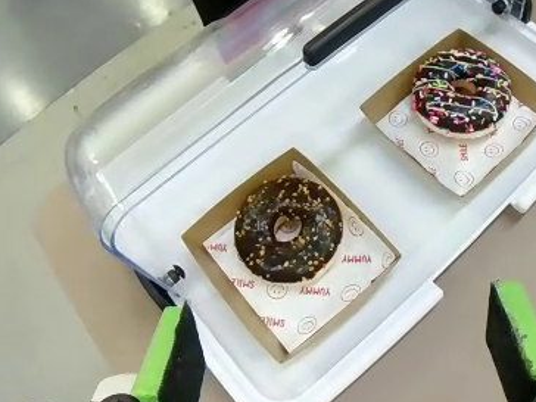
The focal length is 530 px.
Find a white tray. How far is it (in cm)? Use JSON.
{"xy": [314, 105], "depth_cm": 53.1}
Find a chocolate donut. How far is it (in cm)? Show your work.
Pixel: (290, 198)
Opposite edges: (271, 280), (304, 179)
Size in pixels = sqrt((304 - 271)**2 + (280 - 179)**2) = 106 px
Physical size ~ 8.9 cm
Distance from the camera = focal length * physical size / size in pixels = 530 * 8.9 / 106 = 44.5 cm
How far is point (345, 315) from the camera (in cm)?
42.3
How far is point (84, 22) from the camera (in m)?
1.95
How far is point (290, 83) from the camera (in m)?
0.33
